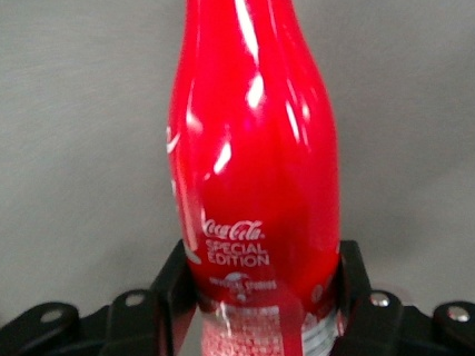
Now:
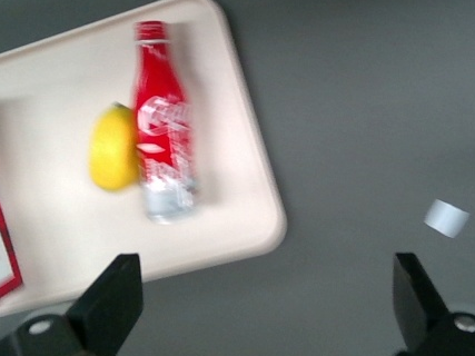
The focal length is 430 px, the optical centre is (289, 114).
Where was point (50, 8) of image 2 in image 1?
out of view
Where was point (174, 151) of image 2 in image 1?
out of view
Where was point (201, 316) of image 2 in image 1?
out of view
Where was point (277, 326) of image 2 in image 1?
out of view
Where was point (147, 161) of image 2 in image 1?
out of view
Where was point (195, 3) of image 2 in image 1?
out of view
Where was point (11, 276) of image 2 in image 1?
out of view
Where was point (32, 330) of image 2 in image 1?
on the gripper
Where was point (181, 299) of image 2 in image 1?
out of view
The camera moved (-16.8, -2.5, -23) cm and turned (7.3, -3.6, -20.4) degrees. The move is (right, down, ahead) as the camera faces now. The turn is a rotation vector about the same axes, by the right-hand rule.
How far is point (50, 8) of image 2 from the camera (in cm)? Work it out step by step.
Same point in image 1: out of view, so can't triangulate
Depth: about 44.5 cm
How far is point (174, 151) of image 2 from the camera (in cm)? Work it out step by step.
Same point in image 1: out of view, so can't triangulate
Depth: about 41.1 cm
